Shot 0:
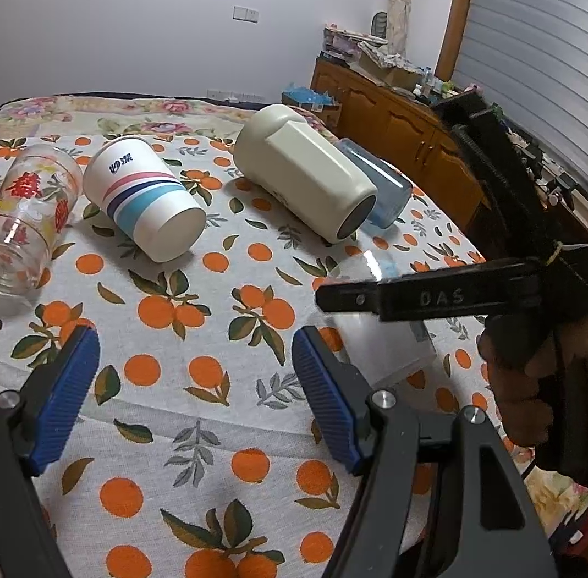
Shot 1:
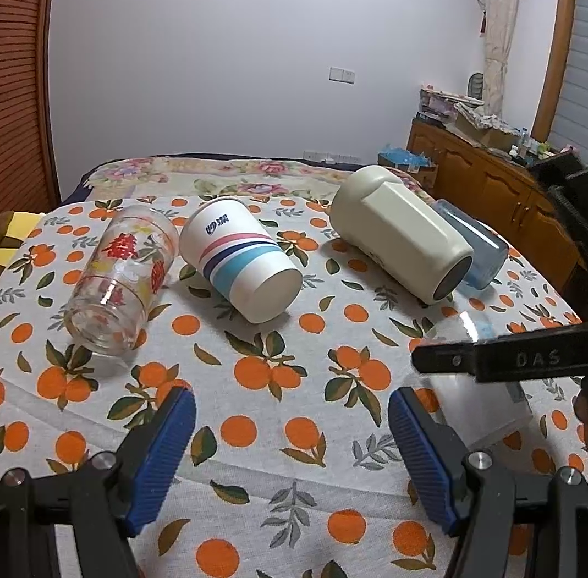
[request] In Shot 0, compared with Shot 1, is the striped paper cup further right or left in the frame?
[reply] left
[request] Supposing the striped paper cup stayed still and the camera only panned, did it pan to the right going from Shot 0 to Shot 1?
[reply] no
